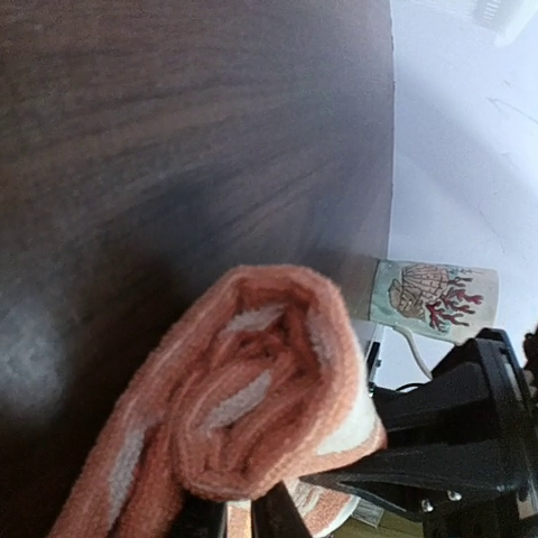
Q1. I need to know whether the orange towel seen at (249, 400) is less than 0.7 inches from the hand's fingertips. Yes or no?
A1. no

